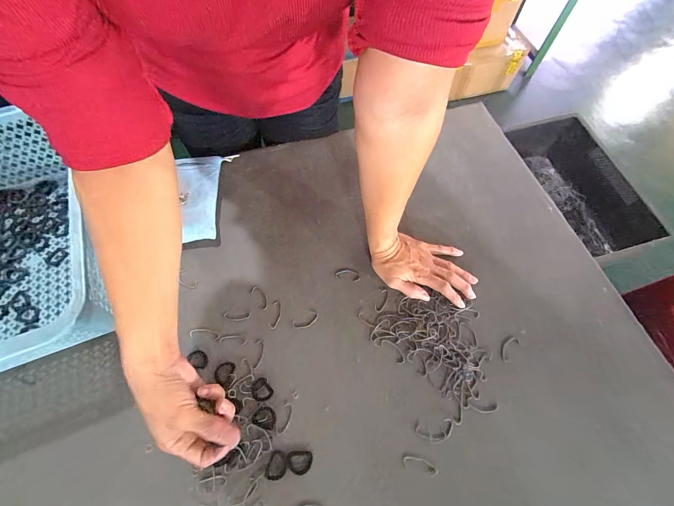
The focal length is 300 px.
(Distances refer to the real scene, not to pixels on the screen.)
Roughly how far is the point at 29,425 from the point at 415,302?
20.42 inches

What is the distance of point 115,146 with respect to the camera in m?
0.264

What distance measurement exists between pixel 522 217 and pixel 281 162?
43.1 centimetres

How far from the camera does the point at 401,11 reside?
0.605 feet

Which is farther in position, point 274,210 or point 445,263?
point 274,210

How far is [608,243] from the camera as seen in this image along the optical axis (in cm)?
66.2

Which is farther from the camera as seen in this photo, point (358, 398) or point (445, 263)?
point (445, 263)

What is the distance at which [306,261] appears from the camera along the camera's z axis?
0.467m

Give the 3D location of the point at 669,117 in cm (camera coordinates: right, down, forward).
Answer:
(190.3, -77.1, 174.1)

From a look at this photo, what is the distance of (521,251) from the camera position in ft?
1.586

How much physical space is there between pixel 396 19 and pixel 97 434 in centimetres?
52.6

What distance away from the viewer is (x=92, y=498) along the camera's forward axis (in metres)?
0.341

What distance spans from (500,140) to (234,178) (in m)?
0.497

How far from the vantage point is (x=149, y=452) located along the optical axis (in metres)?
0.364

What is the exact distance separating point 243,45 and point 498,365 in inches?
18.44

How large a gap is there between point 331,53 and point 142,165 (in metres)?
0.283

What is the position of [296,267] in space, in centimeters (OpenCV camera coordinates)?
(-6.3, 2.2, 46.4)

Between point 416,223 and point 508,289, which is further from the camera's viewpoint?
point 416,223

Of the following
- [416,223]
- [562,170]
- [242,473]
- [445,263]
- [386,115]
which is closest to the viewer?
[386,115]

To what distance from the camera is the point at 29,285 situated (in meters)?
0.453

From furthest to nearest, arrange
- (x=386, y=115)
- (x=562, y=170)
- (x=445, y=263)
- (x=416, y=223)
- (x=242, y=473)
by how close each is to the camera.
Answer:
1. (x=562, y=170)
2. (x=416, y=223)
3. (x=445, y=263)
4. (x=242, y=473)
5. (x=386, y=115)

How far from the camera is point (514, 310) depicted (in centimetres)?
43.1

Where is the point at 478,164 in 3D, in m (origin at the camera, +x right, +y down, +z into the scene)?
(0.257, -0.161, 0.552)
